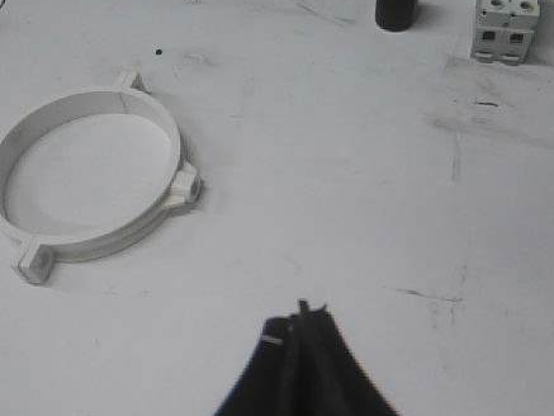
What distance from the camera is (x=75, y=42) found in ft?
1.560

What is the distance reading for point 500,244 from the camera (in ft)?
1.158

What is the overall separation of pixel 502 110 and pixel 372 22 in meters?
0.121

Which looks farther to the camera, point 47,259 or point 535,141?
point 535,141

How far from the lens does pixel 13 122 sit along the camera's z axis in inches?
16.00

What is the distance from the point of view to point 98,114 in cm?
43.2

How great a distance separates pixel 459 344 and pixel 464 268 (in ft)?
0.147

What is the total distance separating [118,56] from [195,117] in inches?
3.50

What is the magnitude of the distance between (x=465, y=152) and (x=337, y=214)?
3.63 inches

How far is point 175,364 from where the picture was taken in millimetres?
331

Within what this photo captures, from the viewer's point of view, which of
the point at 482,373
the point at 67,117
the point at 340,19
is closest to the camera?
the point at 482,373

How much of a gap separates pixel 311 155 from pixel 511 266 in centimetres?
13.8

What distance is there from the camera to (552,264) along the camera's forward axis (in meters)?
0.343

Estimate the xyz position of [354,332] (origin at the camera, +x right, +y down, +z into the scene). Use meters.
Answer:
(0.041, 0.066, 0.331)

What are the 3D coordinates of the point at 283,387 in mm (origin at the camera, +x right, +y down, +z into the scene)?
(1, 25, 87)

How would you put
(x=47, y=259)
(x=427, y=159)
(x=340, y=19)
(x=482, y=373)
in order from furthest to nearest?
(x=340, y=19) > (x=427, y=159) > (x=47, y=259) > (x=482, y=373)

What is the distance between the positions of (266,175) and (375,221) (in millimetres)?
75

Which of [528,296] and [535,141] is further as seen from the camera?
[535,141]

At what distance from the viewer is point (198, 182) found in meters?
0.386

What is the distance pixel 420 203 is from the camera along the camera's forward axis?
1.222 feet

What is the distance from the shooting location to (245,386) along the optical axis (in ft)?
0.289

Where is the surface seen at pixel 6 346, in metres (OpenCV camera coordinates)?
(-0.145, 0.075, 0.344)

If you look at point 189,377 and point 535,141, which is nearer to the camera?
point 189,377
